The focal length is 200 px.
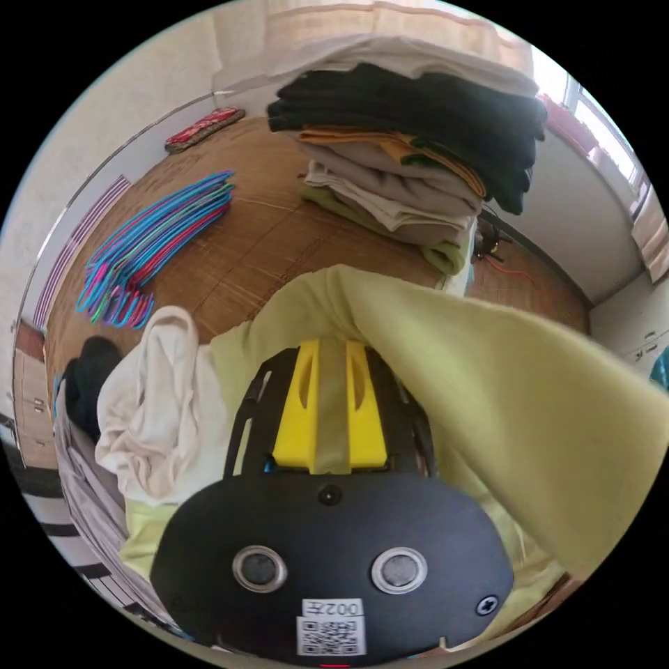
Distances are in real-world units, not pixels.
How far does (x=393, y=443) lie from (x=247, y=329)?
0.205 m

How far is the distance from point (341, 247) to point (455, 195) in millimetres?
185

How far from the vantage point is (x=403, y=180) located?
0.701 ft

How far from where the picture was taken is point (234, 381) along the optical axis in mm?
199

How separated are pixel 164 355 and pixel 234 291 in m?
0.141

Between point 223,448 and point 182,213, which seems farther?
point 182,213

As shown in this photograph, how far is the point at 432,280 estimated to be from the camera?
274 millimetres

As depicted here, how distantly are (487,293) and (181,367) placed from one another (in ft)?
4.245

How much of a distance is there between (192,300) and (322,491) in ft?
1.133

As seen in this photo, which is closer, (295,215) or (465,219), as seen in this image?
(465,219)

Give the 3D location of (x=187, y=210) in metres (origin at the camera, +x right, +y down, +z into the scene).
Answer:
(-0.265, -0.228, 0.237)

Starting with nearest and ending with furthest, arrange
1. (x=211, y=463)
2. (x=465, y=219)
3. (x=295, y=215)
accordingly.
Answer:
(x=211, y=463) < (x=465, y=219) < (x=295, y=215)

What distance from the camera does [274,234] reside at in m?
0.311

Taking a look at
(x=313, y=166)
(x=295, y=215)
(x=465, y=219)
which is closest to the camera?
(x=465, y=219)

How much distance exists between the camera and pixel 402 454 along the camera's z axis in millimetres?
60

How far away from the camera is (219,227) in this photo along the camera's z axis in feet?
1.090

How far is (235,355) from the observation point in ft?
0.673

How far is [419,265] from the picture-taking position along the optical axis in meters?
0.283

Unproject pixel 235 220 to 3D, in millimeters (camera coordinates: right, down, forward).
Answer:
(-217, -252, 336)

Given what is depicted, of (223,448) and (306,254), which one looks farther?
(306,254)

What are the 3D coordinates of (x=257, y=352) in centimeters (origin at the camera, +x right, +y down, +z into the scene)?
(-8.5, 1.2, 19.8)

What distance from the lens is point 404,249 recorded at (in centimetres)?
29.4

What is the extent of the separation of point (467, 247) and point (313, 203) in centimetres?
30.0
